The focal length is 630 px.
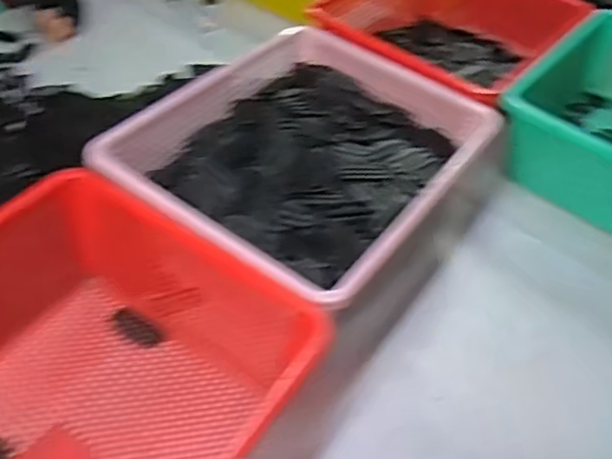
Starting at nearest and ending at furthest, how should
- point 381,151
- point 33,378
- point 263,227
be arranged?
point 33,378 → point 263,227 → point 381,151

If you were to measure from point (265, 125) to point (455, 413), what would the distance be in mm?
398

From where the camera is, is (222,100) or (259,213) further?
(222,100)

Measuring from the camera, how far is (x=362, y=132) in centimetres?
77.9

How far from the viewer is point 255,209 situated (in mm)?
682

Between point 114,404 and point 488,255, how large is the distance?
441 millimetres

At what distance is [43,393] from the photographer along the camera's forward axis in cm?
58.2

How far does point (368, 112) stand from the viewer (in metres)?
0.806

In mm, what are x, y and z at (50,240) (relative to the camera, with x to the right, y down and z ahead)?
(-251, 11, 618)

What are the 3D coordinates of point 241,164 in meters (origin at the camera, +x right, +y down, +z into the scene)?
(-0.074, -0.075, 0.724)

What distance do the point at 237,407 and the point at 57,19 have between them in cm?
74.2

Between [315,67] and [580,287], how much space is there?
0.441 m

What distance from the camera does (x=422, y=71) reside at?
85.1cm

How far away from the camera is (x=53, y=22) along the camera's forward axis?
1.016m

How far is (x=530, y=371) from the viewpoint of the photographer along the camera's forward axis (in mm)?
653

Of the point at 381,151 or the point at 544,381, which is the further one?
the point at 381,151

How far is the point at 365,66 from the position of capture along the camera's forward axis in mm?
859

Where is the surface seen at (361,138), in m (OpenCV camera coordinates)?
(0.068, -0.113, 0.773)

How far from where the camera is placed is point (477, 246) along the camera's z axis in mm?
745

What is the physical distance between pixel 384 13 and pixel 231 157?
2.080 ft

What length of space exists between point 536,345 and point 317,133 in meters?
0.351

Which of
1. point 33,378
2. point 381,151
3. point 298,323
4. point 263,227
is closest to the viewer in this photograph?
point 298,323

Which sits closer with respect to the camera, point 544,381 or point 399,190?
point 544,381
